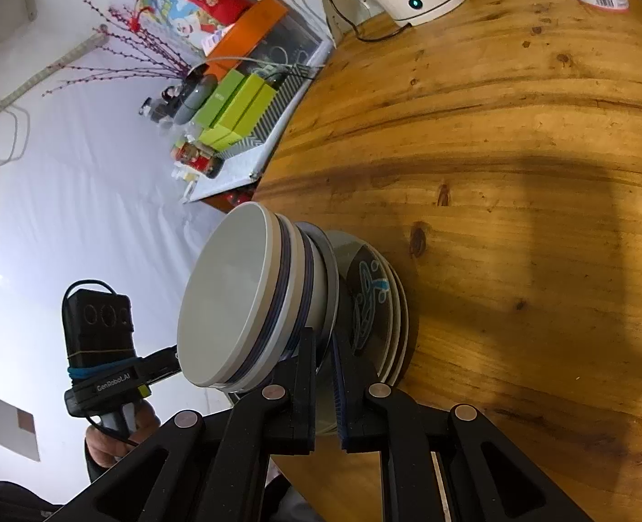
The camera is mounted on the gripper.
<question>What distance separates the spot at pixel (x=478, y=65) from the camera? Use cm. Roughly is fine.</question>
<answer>about 19 centimetres</answer>
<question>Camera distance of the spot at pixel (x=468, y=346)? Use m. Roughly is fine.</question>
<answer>about 0.14 metres</answer>
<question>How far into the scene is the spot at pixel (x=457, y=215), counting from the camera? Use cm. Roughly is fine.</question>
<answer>about 17 centimetres</answer>
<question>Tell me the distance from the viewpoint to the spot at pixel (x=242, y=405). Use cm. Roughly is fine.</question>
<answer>about 7 centimetres</answer>
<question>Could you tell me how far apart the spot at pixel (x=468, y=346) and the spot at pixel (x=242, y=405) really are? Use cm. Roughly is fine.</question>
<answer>about 12 centimetres</answer>
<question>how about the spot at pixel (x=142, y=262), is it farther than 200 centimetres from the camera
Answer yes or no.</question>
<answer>no</answer>
